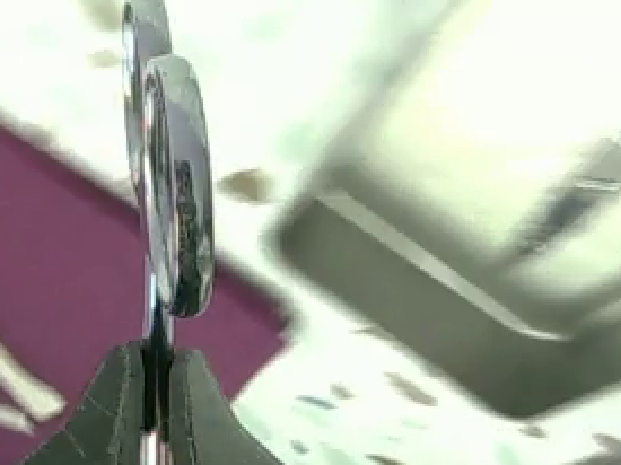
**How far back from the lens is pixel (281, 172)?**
0.260 meters

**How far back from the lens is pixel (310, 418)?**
0.377 meters

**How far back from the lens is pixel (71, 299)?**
0.384 meters

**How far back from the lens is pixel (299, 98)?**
0.234 meters

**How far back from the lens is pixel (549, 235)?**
0.235 meters

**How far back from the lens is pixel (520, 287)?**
0.254 meters

